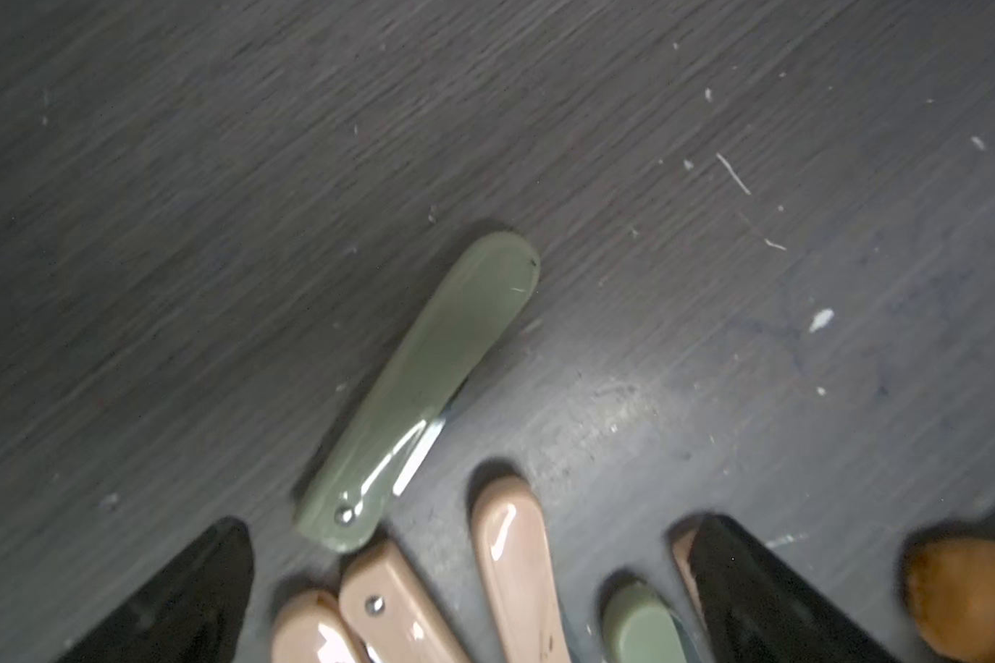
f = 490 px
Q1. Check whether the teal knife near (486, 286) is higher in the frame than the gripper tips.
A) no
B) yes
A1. B

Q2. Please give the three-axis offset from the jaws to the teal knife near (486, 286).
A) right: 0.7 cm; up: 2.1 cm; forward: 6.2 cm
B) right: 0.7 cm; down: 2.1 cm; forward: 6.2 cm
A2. A

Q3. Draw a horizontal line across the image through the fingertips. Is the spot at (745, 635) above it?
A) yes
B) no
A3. B

